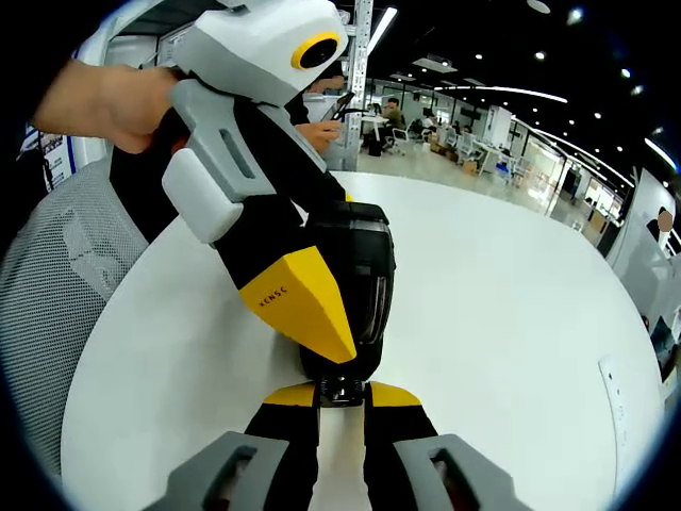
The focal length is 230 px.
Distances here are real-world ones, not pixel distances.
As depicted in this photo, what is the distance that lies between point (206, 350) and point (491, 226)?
16.66 inches

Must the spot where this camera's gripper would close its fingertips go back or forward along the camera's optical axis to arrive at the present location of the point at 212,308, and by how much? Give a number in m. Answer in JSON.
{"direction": "forward", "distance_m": 0.039}

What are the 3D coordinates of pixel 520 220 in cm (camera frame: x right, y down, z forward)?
(39.3, -11.2, 37.6)

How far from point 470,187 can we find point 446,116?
316.3 cm

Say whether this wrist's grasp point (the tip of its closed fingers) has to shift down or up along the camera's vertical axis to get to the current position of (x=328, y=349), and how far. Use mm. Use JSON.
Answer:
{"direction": "up", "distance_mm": 31}

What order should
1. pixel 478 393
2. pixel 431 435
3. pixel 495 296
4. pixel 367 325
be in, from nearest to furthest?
pixel 431 435 < pixel 367 325 < pixel 478 393 < pixel 495 296

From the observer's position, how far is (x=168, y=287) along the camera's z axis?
17.4 cm

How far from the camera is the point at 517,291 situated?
0.672 feet

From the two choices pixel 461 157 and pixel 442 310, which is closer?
pixel 442 310

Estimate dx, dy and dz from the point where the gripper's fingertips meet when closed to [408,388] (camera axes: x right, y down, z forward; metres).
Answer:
(0.038, 0.015, 0.004)

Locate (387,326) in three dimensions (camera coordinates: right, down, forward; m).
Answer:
(0.034, 0.042, 0.167)

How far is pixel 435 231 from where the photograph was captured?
0.925 feet

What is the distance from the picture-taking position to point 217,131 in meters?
0.063

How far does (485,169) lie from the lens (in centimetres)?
361.5

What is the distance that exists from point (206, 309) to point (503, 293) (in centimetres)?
29.3

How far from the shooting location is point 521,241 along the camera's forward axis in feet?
0.992

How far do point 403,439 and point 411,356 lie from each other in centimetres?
9.3

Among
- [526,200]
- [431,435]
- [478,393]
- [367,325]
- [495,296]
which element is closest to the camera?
[431,435]

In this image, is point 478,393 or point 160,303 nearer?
point 478,393

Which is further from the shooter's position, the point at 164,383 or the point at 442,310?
the point at 442,310

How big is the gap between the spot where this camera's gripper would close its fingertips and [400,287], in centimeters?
9.9

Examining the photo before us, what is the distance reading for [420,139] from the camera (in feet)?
14.708

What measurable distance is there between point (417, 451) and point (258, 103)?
16.7 cm

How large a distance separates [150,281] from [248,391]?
171 mm

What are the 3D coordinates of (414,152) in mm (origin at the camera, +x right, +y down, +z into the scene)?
(1489, -2493, 4098)

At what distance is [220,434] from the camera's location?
93 millimetres

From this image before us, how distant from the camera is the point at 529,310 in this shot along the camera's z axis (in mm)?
183
